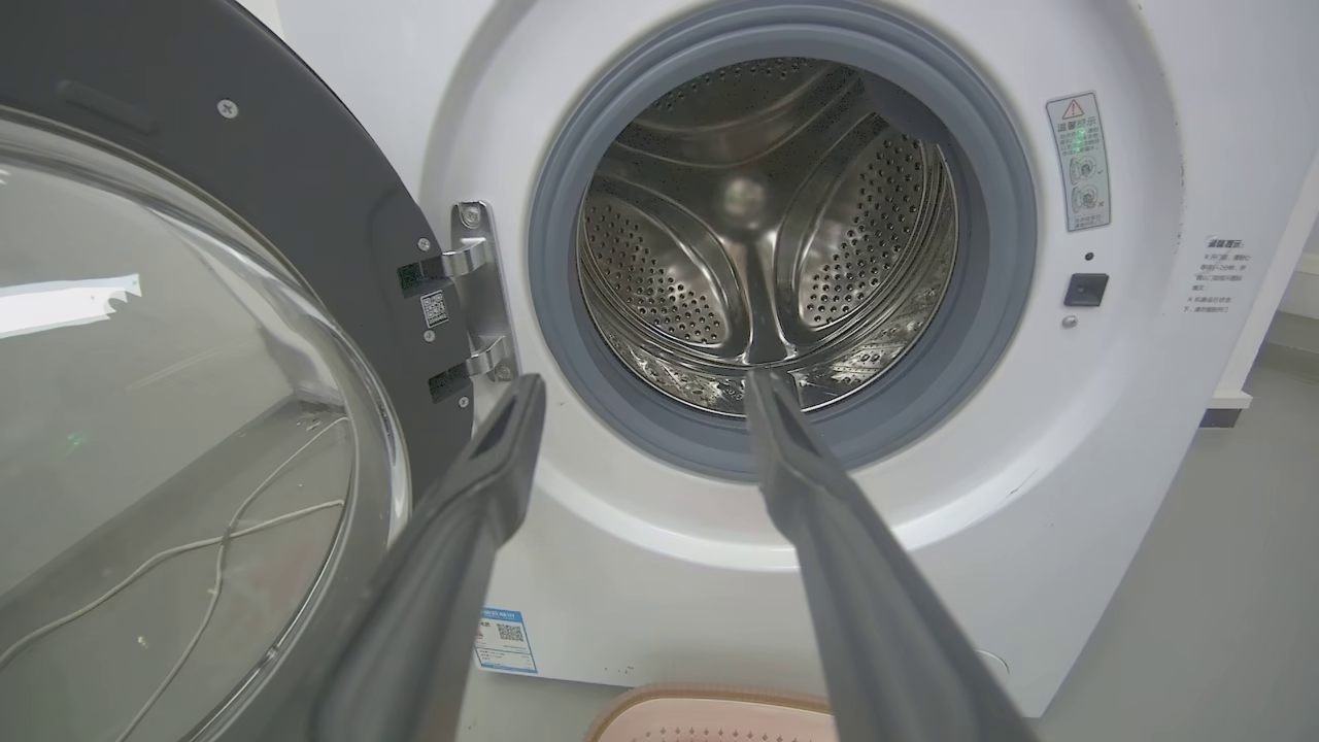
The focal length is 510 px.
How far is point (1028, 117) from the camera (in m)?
0.289
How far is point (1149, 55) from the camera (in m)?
0.255
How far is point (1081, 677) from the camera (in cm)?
56.2
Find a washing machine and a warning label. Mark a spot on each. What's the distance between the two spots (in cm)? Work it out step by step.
Washing machine: pixel (991, 259), depth ≈ 32.7 cm
Warning label: pixel (1074, 111), depth ≈ 28.4 cm
Difference across the image ≈ 8.1 cm
Depth difference = 32.7 − 28.4 = 4.3 cm
Total distance = √(difference across the image² + depth difference²) = √(8.1² + 4.3²) = 9.2 cm
